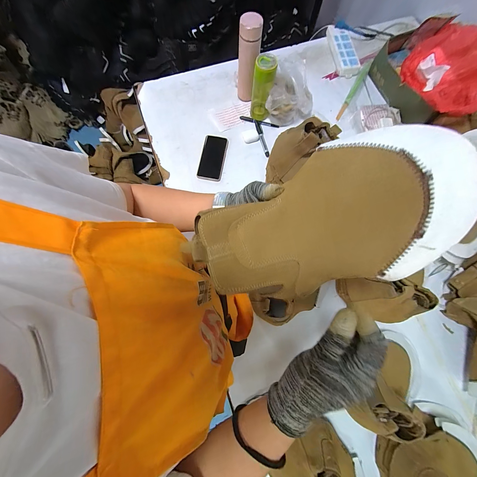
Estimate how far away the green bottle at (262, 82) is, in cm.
69.5
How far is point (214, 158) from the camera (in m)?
0.726
